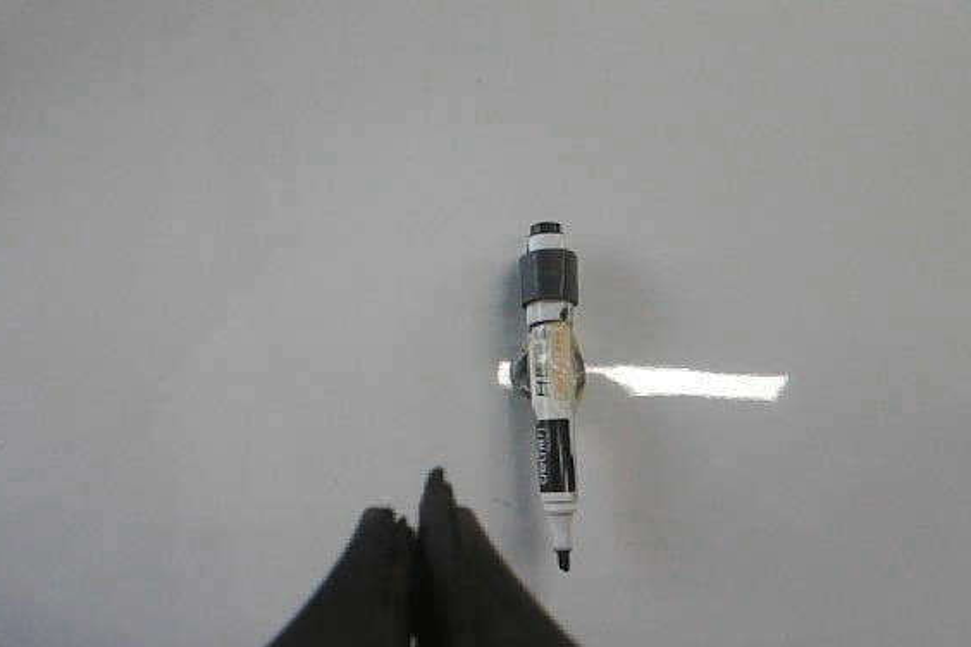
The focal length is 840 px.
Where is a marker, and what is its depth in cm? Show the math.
Pixel: (551, 362)
Opposite edges: (540, 224), (565, 569)
Span in pixels = sqrt((565 - 540)^2 + (569 - 224)^2) = 346 px
True span: about 13.7 cm
Distance = focal length * true span / span in pixels = 840 * 13.7 / 346 = 33.3 cm
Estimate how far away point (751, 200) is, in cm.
36.0
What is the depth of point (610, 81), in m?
0.364
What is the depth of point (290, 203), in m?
0.364
